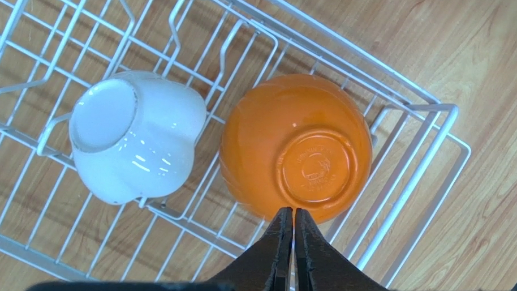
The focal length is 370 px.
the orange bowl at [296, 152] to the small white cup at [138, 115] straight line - 9.9 centimeters.
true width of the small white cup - 8.0 centimeters.
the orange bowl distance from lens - 23.4 centimeters.
